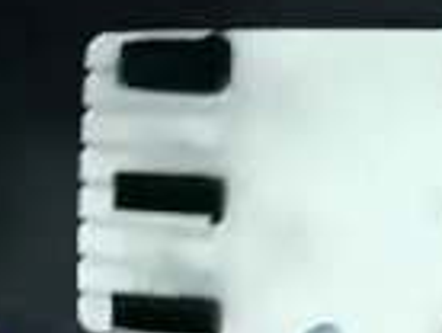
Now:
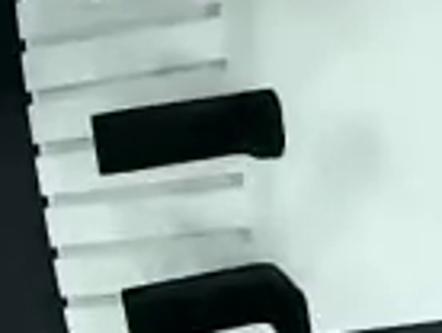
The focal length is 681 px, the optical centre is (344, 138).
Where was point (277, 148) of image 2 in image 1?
[218, 219]
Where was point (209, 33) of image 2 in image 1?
[207, 127]
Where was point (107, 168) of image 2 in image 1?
[119, 206]
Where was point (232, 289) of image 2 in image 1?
[181, 308]
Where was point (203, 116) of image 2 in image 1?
[184, 186]
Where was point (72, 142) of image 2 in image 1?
[106, 183]
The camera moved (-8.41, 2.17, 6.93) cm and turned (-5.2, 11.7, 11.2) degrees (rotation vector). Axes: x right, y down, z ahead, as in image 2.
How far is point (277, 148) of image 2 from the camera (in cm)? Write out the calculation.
Same point in image 1: (218, 219)
Lens distortion: small
With the camera's turn undone = (218, 219) rotated by (5.2, -11.7, -11.2) degrees = (82, 198)
Shift in x = 82 - 277 = -195 px
Pixels from centre = 82 - 344 = -262 px
Depth = (focal length · move right - pixels from centre · move ahead) / shift = (681 · (-8.41) - (-262) · 6.93) / (-195) = (-5727.21 - (-1815.66)) / (-195) = -3911.55 / (-195) = 20.1 cm
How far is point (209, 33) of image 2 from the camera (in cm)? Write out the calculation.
Same point in image 1: (207, 127)
Lens distortion: small
With the camera's turn undone = (207, 127) rotated by (5.2, -11.7, -11.2) degrees = (48, 105)
Shift in x = 48 - 209 = -161 px
Pixels from centre = 48 - 344 = -296 px
Depth = (focal length · move right - pixels from centre · move ahead) / shift = (681 · (-8.41) - (-296) · 6.93) / (-161) = (-5727.21 - (-2051.28)) / (-161) = -3675.93 / (-161) = 22.8 cm
